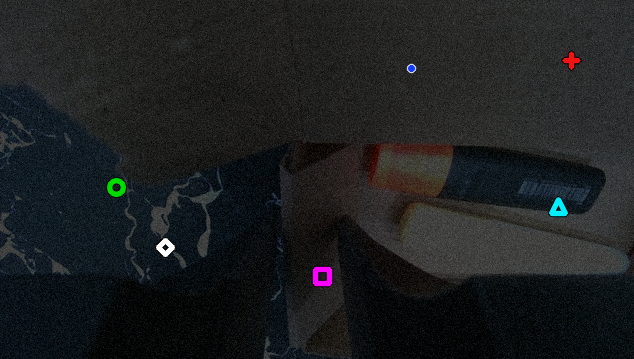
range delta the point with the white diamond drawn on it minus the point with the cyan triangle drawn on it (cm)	4.7
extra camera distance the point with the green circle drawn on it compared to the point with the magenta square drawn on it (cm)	2.5
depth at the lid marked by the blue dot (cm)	7.9
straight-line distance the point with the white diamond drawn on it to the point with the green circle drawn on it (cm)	4.5
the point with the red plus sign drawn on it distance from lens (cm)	7.1
